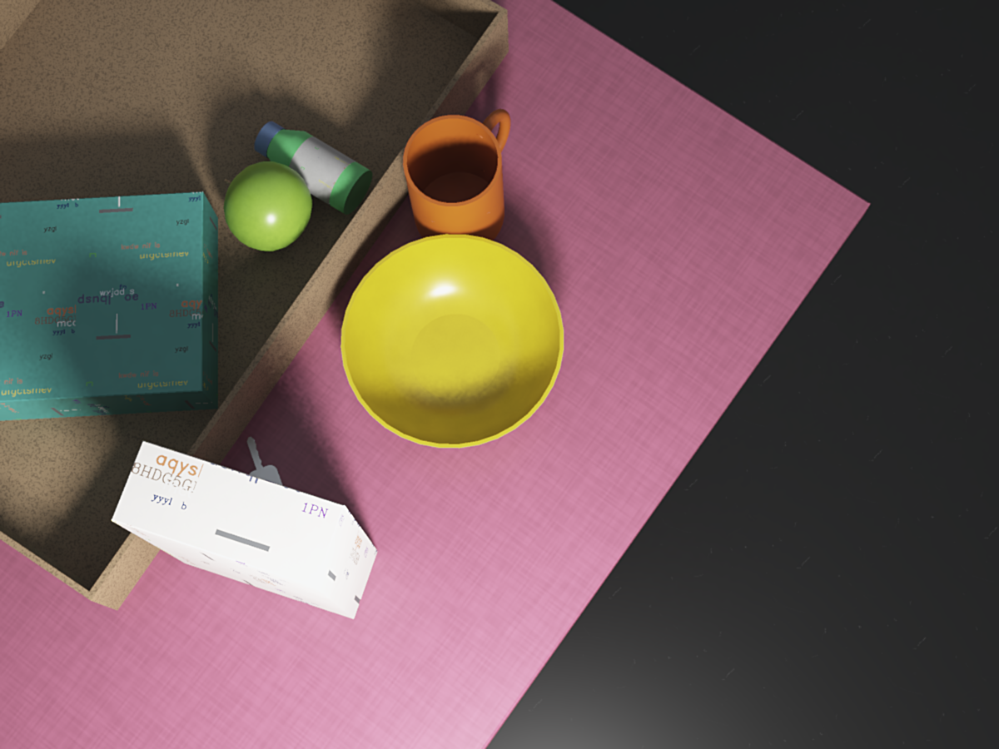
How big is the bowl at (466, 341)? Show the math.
True span ≈ 18.3 cm
Endpoints: (341, 341), (563, 341)
Apparent span = 563 - 341 = 222 px
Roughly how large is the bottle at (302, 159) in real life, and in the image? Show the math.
True span ≈ 10.6 cm
Endpoints: (259, 133), (364, 196)
Apparent span = √((364 - 259)² + (196 - 133)²) = 122 px
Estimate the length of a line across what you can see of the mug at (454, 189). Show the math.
True span ≈ 9.7 cm
Endpoints: (453, 234), (457, 116)
Apparent span = √((457 - 453)² + (234 - 116)²) = 118 px
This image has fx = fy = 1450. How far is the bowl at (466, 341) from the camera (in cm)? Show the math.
Distance from the camera = focal length · true span / apparent span = 1450 · 18.3 / 222 = 119.5 cm
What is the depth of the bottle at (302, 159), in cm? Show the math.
Distance from the camera = focal length · true span / apparent span = 1450 · 10.6 / 122 = 126.0 cm
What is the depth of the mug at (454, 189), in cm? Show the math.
Distance from the camera = focal length · true span / apparent span = 1450 · 9.7 / 118 = 119.2 cm
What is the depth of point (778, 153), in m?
1.29
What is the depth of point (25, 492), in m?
1.22
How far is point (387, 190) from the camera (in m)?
1.23
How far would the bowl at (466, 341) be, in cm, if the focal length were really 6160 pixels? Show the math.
Distance from the camera = focal length · true span / apparent span = 6160 · 18.3 / 222 = 507.8 cm
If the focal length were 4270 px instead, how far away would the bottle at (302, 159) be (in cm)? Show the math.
Distance from the camera = focal length · true span / apparent span = 4270 · 10.6 / 122 = 371.0 cm
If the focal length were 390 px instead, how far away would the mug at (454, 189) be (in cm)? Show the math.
Distance from the camera = focal length · true span / apparent span = 390 · 9.7 / 118 = 32.1 cm
